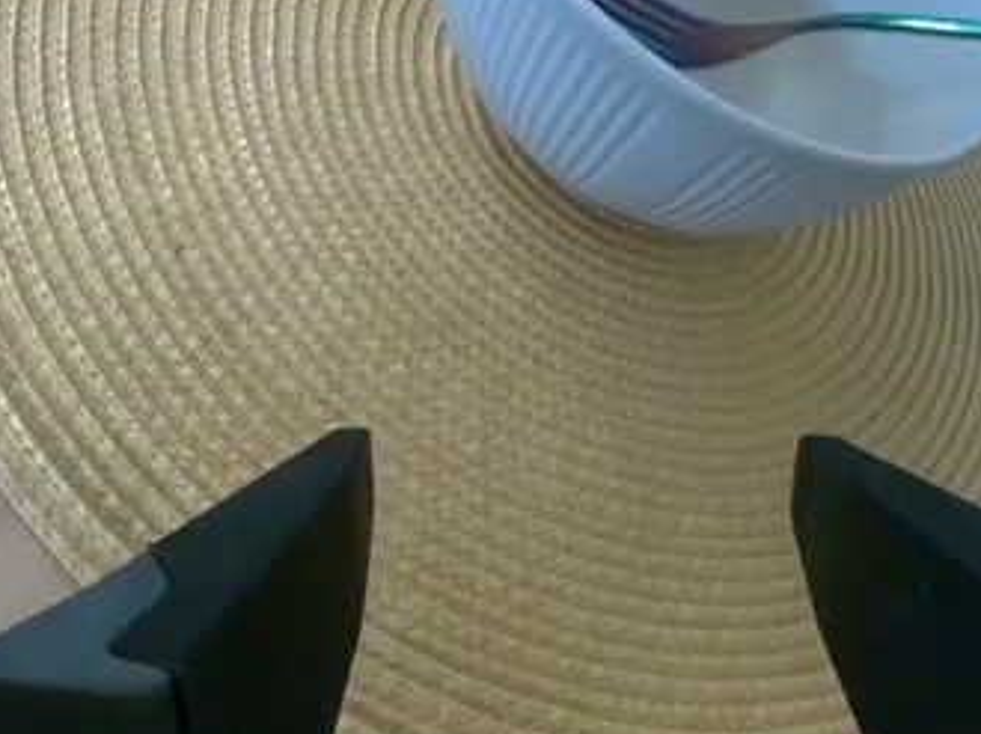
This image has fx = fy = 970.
The round woven yellow placemat seen at (245, 221) stays put; if you carried the white ribbed bowl seen at (658, 138) there, would you move it right or left across the image?
(1) right
(2) left
2
Seen from the camera, does the fork seen at (741, 37) have to move closer or farther to get over to the white ribbed bowl seen at (658, 138)?
(1) closer
(2) farther
1
I'm trying to figure out the layout here. Is the fork seen at (741, 37) on the left or the right of the round woven yellow placemat seen at (245, 221) in the photo?
(1) right
(2) left
1
With the round woven yellow placemat seen at (245, 221) as the fixed target, is the fork seen at (741, 37) moved down or up in the image?
(1) up
(2) down
2
